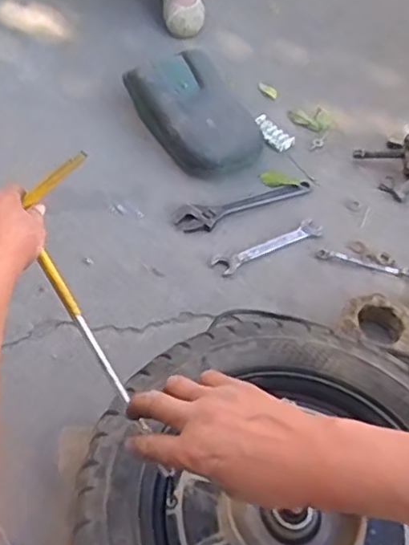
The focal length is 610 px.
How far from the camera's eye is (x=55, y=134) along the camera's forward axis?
3.453 feet

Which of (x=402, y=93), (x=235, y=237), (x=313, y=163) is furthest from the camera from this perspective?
(x=402, y=93)

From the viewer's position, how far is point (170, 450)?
443mm

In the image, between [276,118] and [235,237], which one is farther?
[276,118]

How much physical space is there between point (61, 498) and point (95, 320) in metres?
0.256

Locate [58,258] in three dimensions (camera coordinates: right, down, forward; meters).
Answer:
(-0.227, -0.022, 0.918)

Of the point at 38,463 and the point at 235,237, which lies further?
the point at 235,237

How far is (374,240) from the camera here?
1006 mm

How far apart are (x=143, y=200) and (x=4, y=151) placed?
274 mm

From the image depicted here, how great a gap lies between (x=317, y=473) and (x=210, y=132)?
748 mm

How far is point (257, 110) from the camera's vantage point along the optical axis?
1.142m

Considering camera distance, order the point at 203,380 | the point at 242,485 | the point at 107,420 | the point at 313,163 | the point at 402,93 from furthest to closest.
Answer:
1. the point at 402,93
2. the point at 313,163
3. the point at 107,420
4. the point at 203,380
5. the point at 242,485

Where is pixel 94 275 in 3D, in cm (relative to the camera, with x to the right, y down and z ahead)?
(-17.0, 0.4, 91.9)

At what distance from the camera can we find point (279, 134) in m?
1.119

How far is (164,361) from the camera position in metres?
0.650

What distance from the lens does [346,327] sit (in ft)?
2.788

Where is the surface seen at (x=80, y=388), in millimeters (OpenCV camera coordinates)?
(-164, 152, 795)

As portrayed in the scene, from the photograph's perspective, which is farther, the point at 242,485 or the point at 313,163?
the point at 313,163

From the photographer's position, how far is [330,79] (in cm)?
125.6

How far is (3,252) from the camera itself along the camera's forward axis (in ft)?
1.481

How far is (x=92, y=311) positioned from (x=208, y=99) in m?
0.453

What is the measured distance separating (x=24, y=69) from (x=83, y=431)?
0.813 metres

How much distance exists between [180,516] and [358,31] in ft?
3.866
